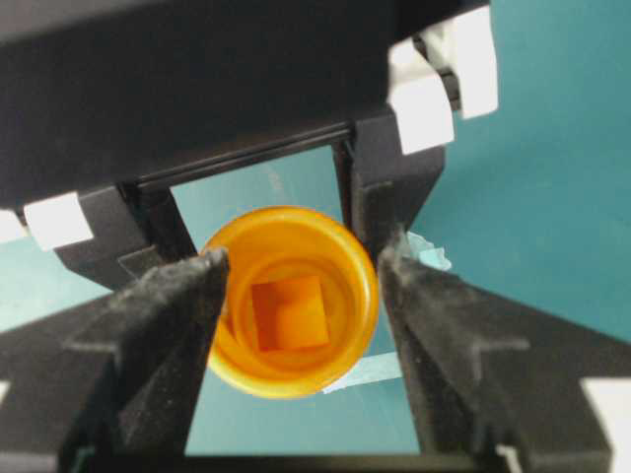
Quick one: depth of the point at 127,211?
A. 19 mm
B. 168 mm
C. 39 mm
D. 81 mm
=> B.
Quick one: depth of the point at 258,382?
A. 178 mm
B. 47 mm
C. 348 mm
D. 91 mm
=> A.
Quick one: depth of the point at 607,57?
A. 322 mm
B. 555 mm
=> A.
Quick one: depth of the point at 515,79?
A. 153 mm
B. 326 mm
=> B.
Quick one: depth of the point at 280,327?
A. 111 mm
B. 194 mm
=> B.
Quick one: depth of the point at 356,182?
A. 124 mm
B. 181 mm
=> B.
